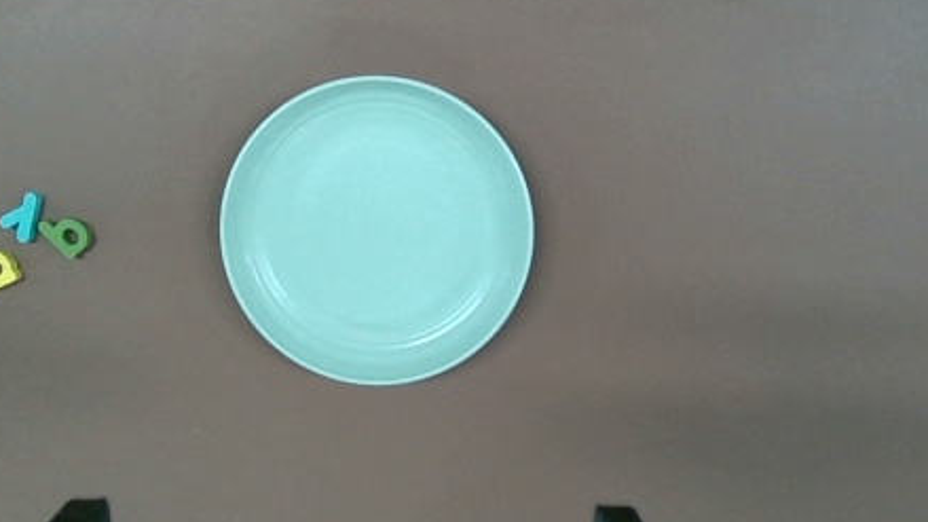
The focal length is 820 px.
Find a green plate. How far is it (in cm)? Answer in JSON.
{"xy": [377, 231], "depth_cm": 53.8}
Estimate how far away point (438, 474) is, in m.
0.567
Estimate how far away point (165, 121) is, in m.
0.538
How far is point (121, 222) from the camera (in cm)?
55.0
